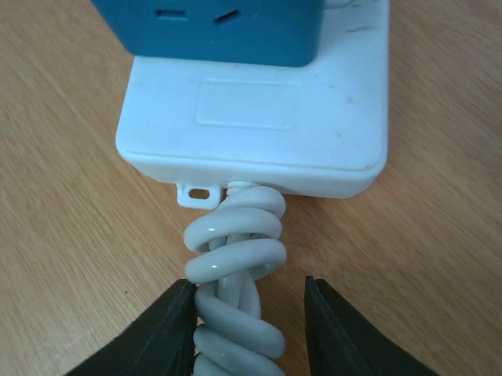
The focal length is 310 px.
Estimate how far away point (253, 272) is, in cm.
8.9
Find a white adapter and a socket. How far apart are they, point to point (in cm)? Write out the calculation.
White adapter: at (205, 125), depth ≈ 8.6 cm
Socket: at (249, 31), depth ≈ 7.5 cm
Difference in the image plane ≈ 2.4 cm
Depth difference = 8.6 - 7.5 = 1.1 cm
Straight-line distance = √(difference in the image plane² + depth difference²) = √(2.4² + 1.1²) = 2.6 cm
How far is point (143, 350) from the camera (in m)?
0.054
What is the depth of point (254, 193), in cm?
8.8
